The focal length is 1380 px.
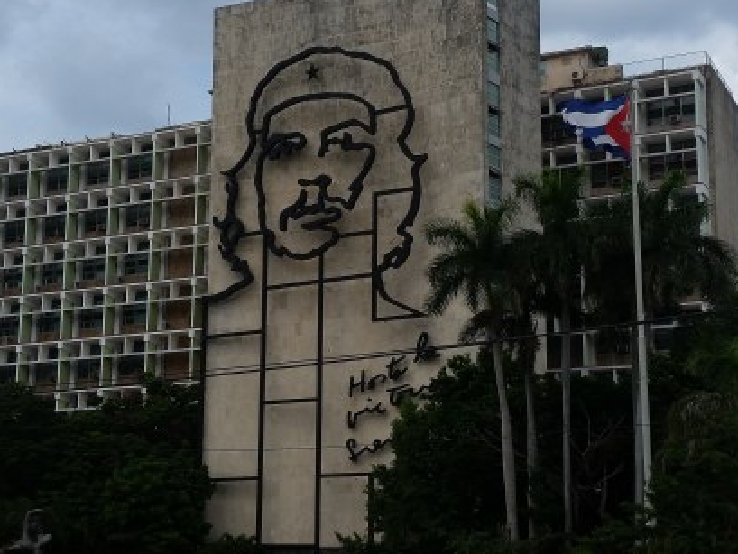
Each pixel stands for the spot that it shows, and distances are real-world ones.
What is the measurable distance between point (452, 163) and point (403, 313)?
791 cm

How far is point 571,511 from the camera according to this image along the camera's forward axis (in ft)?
163

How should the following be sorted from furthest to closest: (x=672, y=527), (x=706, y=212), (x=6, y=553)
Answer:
(x=6, y=553) > (x=706, y=212) > (x=672, y=527)

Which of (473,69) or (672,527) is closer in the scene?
(672,527)

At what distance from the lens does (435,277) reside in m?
51.4

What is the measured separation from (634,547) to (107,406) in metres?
42.8

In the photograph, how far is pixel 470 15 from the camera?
70.0 meters

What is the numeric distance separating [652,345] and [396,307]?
1684cm

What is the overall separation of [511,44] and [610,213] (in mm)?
26750

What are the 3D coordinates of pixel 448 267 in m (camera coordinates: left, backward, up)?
(-2.95, -51.17, 0.34)

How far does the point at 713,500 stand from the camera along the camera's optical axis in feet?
120

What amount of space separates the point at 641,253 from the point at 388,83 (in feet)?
94.6

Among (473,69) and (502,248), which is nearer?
(502,248)

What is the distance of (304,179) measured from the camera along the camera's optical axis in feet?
240

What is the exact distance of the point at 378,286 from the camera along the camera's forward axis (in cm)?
6895

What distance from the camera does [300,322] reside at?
234 feet

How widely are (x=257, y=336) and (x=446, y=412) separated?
758 inches

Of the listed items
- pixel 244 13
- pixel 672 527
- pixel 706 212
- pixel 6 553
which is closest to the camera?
pixel 672 527

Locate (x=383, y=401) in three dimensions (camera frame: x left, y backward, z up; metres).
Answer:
(-0.71, -67.63, -6.09)

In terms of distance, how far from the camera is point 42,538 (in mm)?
61681

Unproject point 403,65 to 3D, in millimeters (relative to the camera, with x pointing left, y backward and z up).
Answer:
(-1786, -71685, 10993)

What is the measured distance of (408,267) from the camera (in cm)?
6886

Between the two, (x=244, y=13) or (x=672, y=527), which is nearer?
(x=672, y=527)
